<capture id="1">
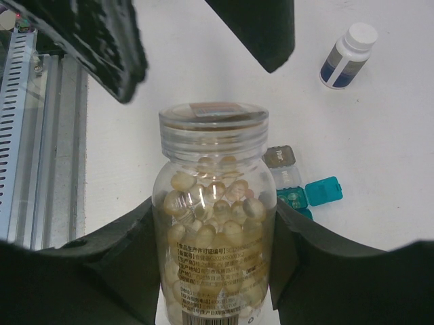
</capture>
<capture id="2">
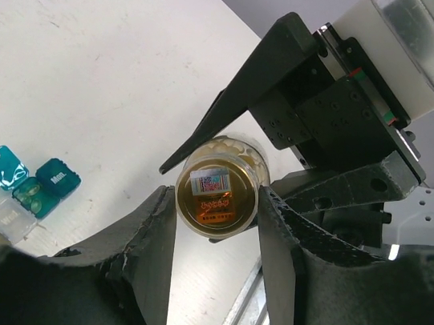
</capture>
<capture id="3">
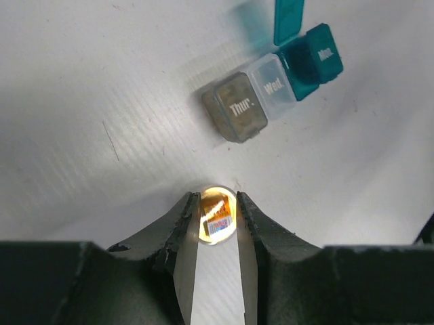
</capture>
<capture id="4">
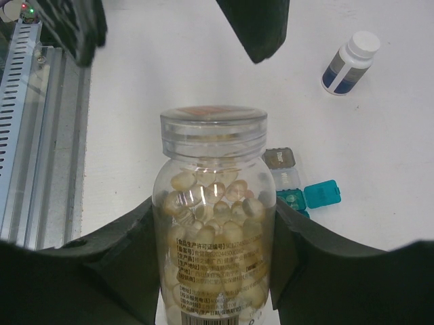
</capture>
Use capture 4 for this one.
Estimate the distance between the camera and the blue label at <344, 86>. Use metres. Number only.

0.402

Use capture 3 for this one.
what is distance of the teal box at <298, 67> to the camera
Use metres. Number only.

0.200

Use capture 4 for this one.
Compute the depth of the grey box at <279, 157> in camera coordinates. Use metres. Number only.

0.343

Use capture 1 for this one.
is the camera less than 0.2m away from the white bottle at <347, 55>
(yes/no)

no

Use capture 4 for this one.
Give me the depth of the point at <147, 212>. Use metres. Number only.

0.108

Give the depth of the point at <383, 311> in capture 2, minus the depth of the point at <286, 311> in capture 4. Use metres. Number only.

-0.060

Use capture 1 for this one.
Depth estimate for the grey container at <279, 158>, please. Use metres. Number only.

0.340

